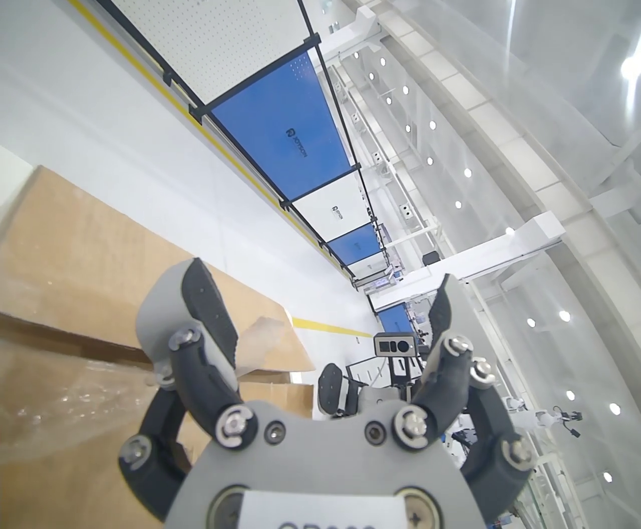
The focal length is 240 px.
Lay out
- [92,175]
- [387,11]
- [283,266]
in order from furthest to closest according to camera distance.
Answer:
[387,11] > [283,266] > [92,175]

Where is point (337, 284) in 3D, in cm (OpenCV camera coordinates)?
(20.5, 38.4, 459.6)

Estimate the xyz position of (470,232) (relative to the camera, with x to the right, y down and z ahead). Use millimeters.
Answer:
(4718, -1064, 7769)

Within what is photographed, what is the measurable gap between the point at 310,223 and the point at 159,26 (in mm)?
2707

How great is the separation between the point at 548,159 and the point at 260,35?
7.299 m

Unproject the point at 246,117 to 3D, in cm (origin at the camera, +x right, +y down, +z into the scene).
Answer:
(-72.0, -131.0, 208.3)

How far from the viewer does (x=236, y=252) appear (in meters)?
1.808

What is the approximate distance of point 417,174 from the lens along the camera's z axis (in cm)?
848.2

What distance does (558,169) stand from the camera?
546.1 centimetres

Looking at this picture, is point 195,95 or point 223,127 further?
point 223,127

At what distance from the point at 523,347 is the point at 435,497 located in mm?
9066

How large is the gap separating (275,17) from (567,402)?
8.938m

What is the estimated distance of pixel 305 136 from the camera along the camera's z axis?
7.902 ft

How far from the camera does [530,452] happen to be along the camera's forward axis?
0.204 feet

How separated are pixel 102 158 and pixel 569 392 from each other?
29.259 feet

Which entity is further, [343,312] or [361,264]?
[361,264]

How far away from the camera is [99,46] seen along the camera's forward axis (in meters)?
1.162

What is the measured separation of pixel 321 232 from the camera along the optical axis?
162.68 inches

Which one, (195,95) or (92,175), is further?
(195,95)

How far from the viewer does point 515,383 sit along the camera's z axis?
21.399 feet

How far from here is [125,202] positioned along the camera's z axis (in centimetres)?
104.6

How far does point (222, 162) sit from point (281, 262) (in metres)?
1.096

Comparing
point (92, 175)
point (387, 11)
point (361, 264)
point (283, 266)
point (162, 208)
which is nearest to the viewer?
point (92, 175)
